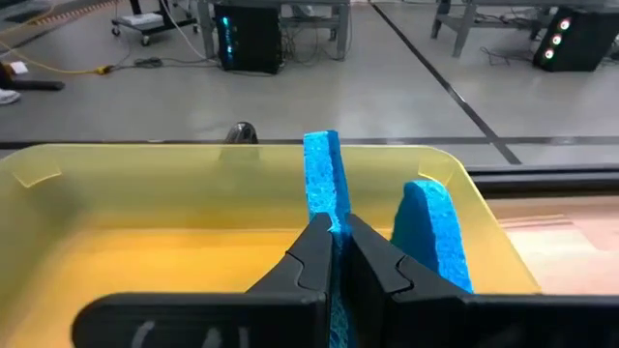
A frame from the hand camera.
Depth comparison of the blue sponge at (324, 174) and pixel (252, 88): the farther is pixel (252, 88).
Between pixel (557, 148) and pixel (593, 117), the one more in the foreground is pixel (557, 148).
The estimated distance from pixel (446, 113) to the blue sponge at (324, 174) is 229 centimetres.
The photo places pixel (132, 102) at a depth of 210 centimetres.
The camera's distance to pixel (446, 113) comes out to 217 centimetres.
